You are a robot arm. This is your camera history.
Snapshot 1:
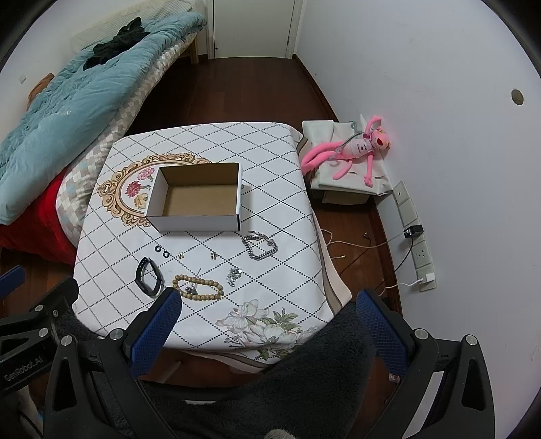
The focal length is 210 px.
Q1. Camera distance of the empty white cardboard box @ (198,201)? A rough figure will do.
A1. 0.43 metres

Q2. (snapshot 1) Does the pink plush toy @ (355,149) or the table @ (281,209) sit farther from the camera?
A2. The pink plush toy

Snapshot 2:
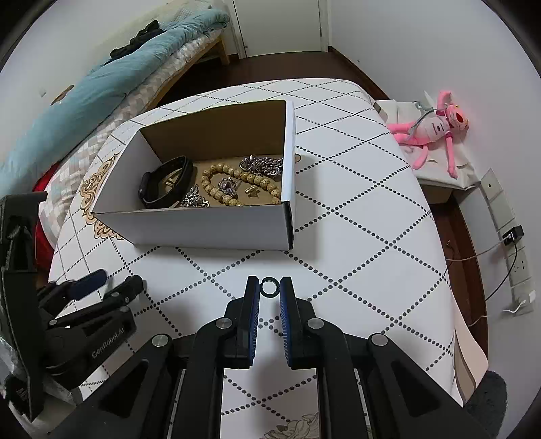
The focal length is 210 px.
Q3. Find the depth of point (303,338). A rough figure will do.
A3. 0.07 metres

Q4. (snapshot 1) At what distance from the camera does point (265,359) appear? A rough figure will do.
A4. 0.37 metres

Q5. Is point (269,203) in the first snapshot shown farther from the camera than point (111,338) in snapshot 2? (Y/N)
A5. Y

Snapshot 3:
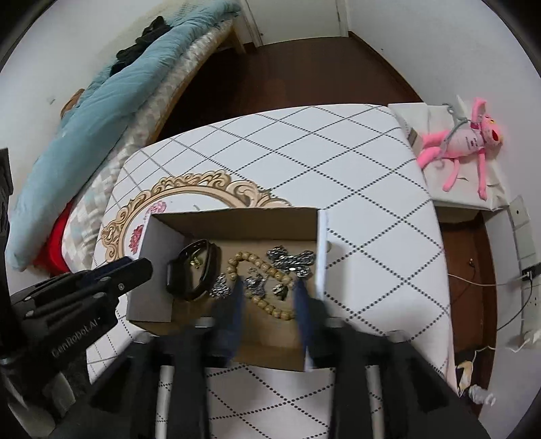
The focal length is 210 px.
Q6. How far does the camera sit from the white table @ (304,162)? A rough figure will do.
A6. 0.26 metres

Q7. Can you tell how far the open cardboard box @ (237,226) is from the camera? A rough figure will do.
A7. 0.20 metres

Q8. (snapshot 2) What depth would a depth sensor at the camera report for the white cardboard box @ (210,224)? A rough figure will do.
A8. 0.14 metres

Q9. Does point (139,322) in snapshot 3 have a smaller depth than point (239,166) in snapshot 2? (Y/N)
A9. Y

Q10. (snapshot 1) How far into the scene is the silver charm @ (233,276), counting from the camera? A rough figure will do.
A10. 0.38 metres

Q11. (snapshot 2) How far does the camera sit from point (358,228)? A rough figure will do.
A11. 0.18 metres

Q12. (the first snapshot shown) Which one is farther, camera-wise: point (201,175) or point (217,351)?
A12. Point (201,175)

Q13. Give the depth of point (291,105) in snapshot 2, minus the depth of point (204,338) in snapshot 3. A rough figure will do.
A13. 0.08 metres

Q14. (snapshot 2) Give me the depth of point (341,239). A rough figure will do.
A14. 0.17 metres

